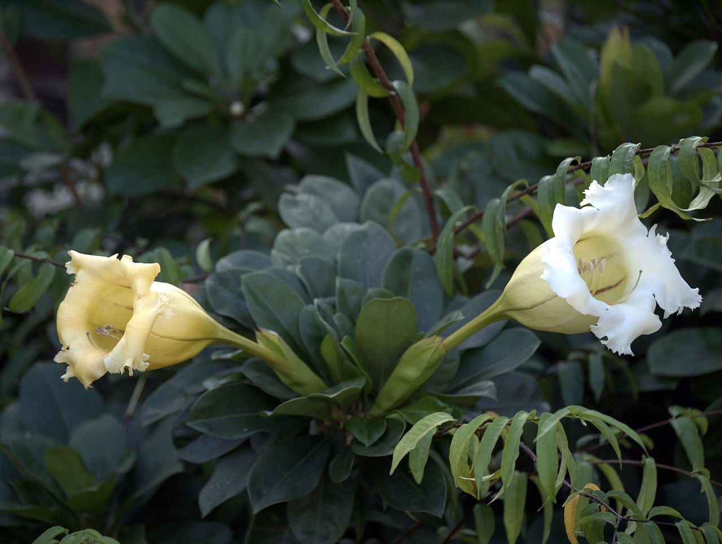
Prompt: I'd like the distance from the camera to the elongated narrow leaf near (547, 459). Tell me briefly.
Response: Approximately 74.9 cm.

Prompt: Could you tell me how long the white petal near (663, 275) is in the real world? Tell me briefly.
Response: Somewhere around 6.4 cm.

Prompt: How wide is the yellow trumpet-shaped flower near (133, 320) from the gripper's point of view? Tell me briefly.
Response: roughly 9.2 cm

Prompt: How far off is the flower tube near (594, 273) from whoever took this picture? Answer in a sentence.
Response: It's 83.7 cm away.

Prompt: Would you mind estimating how wide the flower tube near (594, 273) is? Answer in a sentence.
Response: It measures about 12.8 cm.

Prompt: Pick the farther one: the glossy dark green leaf near (234, 412) or the white petal near (663, 275). Answer in a sentence.
Response: That would be the glossy dark green leaf.

Prompt: Ignore everything else; how wide is the glossy dark green leaf near (234, 412)? Tell me briefly.
Response: roughly 5.4 cm

